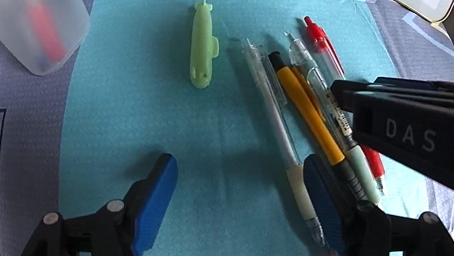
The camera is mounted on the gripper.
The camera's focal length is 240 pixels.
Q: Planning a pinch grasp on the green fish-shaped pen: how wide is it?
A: 0.018 m
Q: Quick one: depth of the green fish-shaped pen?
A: 0.144 m
